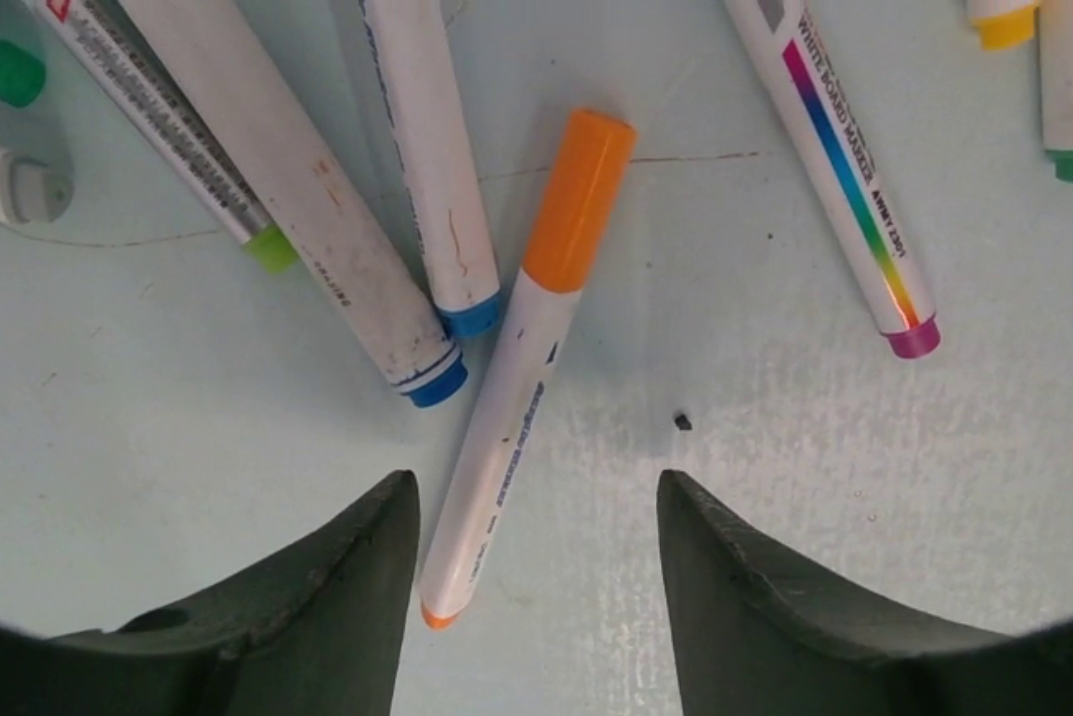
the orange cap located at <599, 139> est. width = 1.2 cm
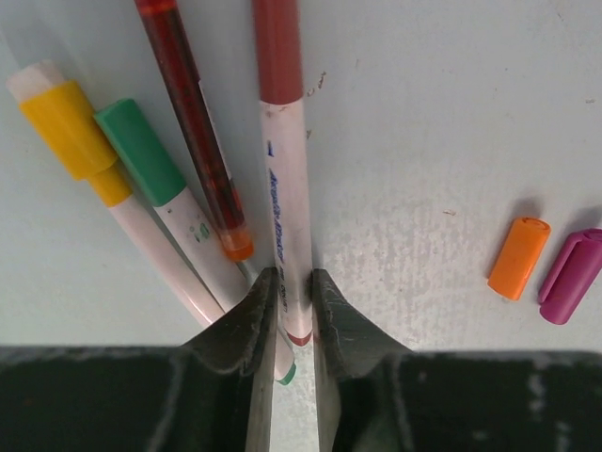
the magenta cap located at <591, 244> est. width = 1.5 cm
